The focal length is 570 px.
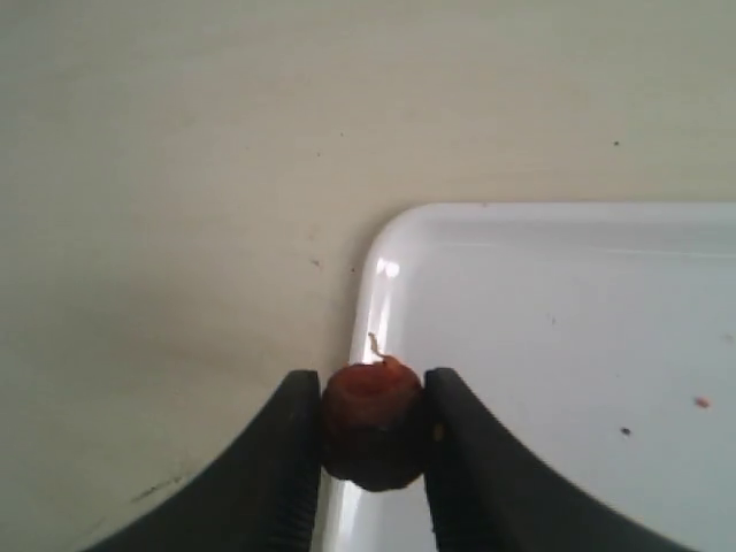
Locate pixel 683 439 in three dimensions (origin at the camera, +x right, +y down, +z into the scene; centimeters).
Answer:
(9.9, 5.8, 17.9)

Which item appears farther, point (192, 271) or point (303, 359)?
point (192, 271)

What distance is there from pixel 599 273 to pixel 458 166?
0.246 feet

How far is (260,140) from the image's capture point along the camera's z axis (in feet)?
1.031

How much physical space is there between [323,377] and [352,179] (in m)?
0.094

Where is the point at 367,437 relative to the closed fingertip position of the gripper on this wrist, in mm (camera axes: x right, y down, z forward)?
(-1, 0, -17)

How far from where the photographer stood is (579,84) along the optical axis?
223 millimetres

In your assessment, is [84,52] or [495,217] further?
[84,52]

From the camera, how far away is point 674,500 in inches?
6.96

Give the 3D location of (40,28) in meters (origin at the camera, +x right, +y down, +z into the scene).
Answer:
(-0.277, -0.193, 0.488)

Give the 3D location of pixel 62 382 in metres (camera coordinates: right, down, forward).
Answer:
(-0.194, 0.082, 0.367)

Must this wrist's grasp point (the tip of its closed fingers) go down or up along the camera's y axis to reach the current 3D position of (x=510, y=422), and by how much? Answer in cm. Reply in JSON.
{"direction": "down", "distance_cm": 2.8}

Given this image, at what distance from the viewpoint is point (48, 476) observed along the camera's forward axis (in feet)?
1.164

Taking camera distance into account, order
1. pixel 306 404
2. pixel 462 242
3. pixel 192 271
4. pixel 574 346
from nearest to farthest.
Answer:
1. pixel 306 404
2. pixel 574 346
3. pixel 462 242
4. pixel 192 271

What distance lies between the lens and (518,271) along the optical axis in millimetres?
217

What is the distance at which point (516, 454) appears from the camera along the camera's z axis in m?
0.083

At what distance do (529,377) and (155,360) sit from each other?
0.214 m

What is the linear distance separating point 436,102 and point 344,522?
0.183 m

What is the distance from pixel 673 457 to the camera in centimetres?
17.9

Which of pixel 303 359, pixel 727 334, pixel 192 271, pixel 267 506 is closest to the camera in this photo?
pixel 267 506

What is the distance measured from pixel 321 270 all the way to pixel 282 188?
0.055 meters

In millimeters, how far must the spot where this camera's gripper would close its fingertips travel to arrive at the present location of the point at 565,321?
110

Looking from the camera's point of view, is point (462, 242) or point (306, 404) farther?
point (462, 242)

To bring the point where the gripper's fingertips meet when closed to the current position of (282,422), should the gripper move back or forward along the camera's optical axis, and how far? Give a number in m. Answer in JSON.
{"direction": "back", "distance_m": 0.027}

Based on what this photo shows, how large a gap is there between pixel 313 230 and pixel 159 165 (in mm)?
139

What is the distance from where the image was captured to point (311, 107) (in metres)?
0.299

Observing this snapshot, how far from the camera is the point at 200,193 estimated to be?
332 mm
